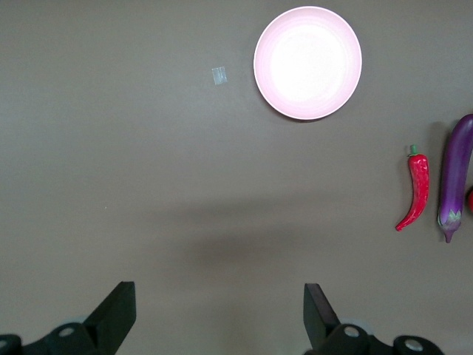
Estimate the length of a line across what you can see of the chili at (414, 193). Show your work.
Actual size ≈ 13.8 cm
Edge pixels: (409, 223), (422, 155)
Size in the image = √((422 − 409)² + (223 − 155)²) = 69 px
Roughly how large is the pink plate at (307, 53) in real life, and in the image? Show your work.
Actual size ≈ 19.5 cm
Edge pixels: (268, 102), (347, 23)
Size in the image = √((347 − 268)² + (102 − 23)²) = 112 px
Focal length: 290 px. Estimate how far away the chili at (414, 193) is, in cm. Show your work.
Depth = focal length × actual size ÷ size in the image = 290 × 13.8 ÷ 69 = 58.0 cm
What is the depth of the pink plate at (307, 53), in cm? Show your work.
Depth = focal length × actual size ÷ size in the image = 290 × 19.5 ÷ 112 = 50.5 cm
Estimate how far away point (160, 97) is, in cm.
55.1
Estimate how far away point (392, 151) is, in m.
0.567
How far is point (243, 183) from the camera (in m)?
0.575
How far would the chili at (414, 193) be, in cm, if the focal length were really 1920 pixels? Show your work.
Depth = focal length × actual size ÷ size in the image = 1920 × 13.8 ÷ 69 = 384.0 cm
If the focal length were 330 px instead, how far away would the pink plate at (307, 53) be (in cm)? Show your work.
Depth = focal length × actual size ÷ size in the image = 330 × 19.5 ÷ 112 = 57.5 cm
